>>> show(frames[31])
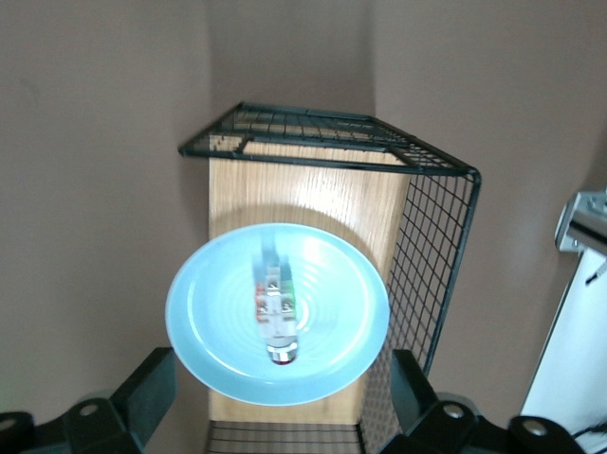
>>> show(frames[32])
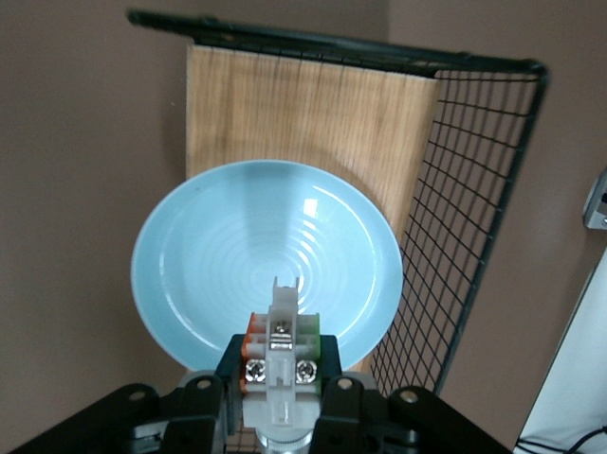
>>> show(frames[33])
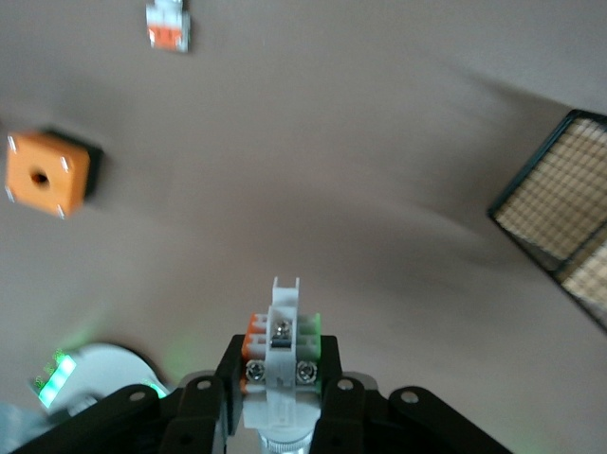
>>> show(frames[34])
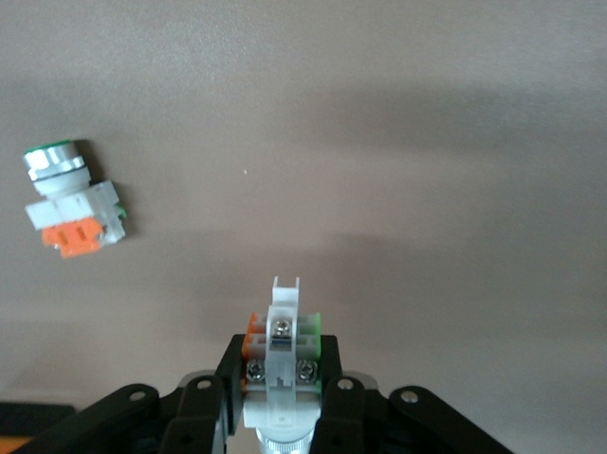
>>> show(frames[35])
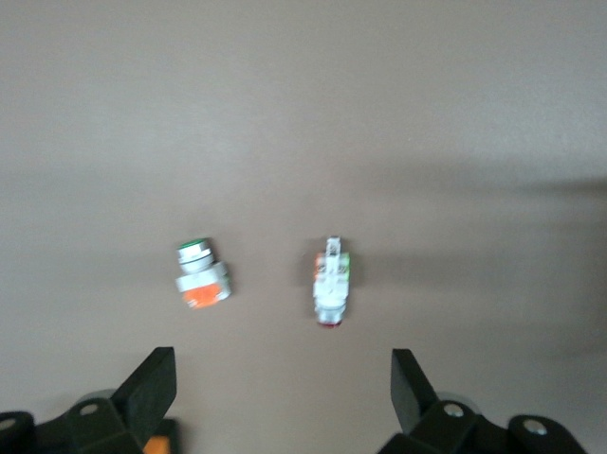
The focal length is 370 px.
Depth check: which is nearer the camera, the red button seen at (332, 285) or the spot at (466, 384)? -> the red button seen at (332, 285)
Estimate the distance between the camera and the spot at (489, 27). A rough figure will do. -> 31 centimeters
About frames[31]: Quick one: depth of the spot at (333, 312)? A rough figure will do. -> 33 centimeters
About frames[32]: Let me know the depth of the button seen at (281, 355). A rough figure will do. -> 13 centimeters
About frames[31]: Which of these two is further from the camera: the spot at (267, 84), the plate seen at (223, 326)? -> the spot at (267, 84)
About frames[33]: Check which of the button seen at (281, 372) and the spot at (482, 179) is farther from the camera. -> the spot at (482, 179)
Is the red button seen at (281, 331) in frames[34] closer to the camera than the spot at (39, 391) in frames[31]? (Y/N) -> Y
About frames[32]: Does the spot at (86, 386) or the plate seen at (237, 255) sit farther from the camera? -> the spot at (86, 386)
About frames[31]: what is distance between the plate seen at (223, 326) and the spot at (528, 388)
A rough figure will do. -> 54 centimeters
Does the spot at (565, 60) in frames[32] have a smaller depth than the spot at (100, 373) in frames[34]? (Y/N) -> N
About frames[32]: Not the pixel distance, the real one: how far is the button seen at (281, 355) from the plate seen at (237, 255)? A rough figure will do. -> 14 centimeters
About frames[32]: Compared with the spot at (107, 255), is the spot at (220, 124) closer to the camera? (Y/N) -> Y
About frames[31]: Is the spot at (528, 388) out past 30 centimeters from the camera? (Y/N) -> Y
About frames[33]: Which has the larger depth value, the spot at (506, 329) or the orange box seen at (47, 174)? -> the spot at (506, 329)
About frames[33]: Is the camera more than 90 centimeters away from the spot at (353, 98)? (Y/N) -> N
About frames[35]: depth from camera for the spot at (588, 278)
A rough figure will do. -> 35 centimeters
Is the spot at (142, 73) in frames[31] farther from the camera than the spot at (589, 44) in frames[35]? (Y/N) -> Y
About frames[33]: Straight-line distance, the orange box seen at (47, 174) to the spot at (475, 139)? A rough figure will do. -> 51 centimeters
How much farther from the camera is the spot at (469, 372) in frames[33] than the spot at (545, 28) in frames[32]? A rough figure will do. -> 28 centimeters
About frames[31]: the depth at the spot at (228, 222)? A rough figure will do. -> 29 centimeters
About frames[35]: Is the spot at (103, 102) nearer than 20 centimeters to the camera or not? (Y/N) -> N
